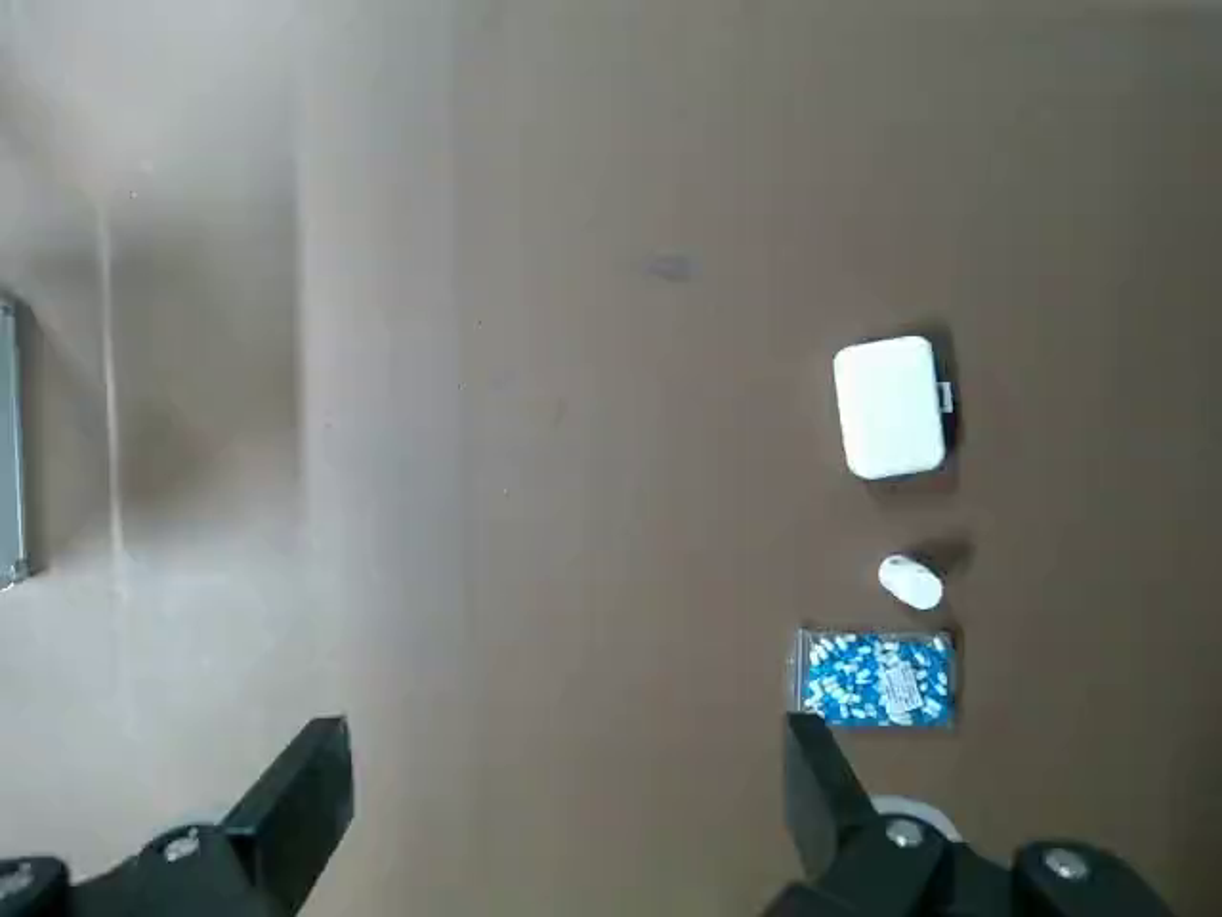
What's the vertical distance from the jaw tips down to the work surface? The tips are 46.9 cm up.
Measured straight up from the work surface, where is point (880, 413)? Its height is 3.0 cm.
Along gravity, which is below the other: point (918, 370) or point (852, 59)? Point (852, 59) is lower.
